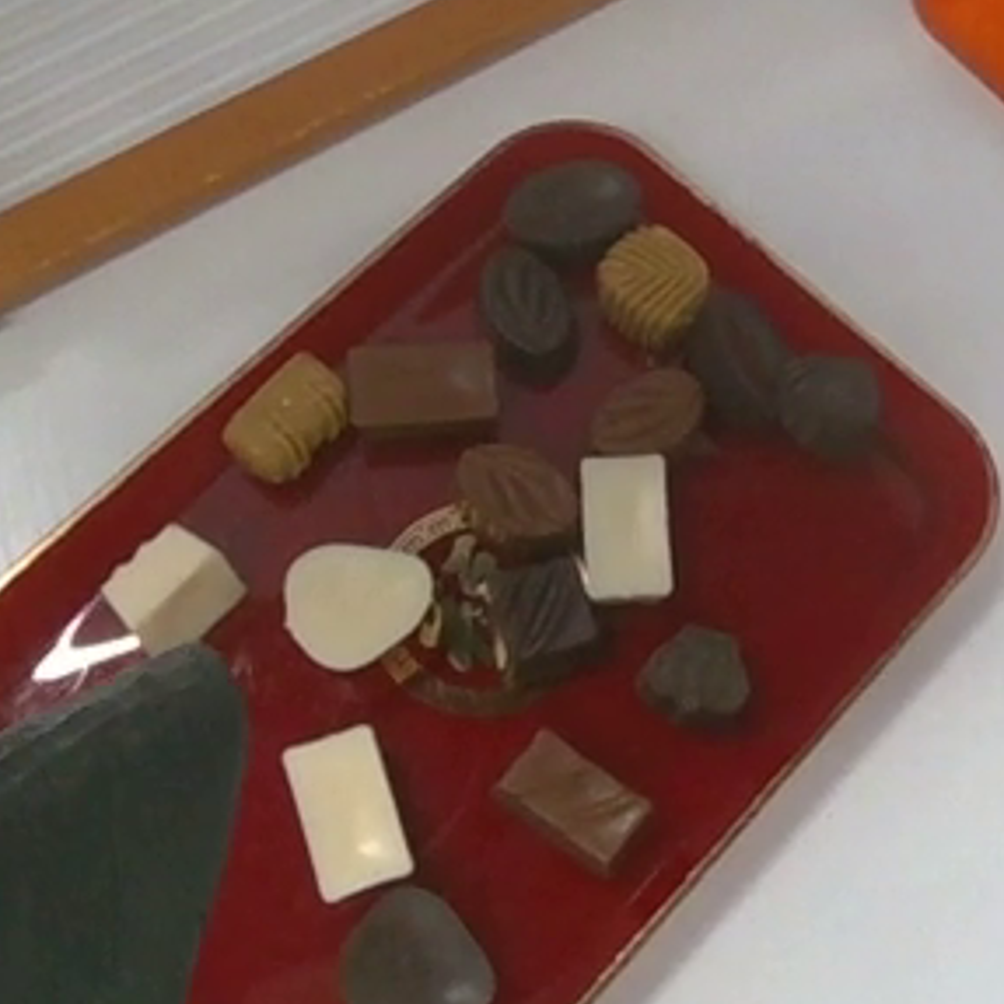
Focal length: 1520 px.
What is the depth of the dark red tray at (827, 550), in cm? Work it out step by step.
Real span ≈ 16.9 cm
Opposite edges: (222, 392), (702, 872)
Apparent span = √((702 - 222)² + (872 - 392)²) = 679 px
Distance from the camera = focal length × real span / apparent span = 1520 × 16.9 / 679 = 37.8 cm
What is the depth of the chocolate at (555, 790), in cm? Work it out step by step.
Real span ≈ 3.2 cm
Opposite edges: (516, 762), (627, 842)
Apparent span = √((627 - 516)² + (842 - 762)²) = 137 px
Distance from the camera = focal length × real span / apparent span = 1520 × 3.2 / 137 = 35.5 cm
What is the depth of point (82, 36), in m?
0.418
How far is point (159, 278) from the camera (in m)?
0.400
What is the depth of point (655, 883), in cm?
36.1
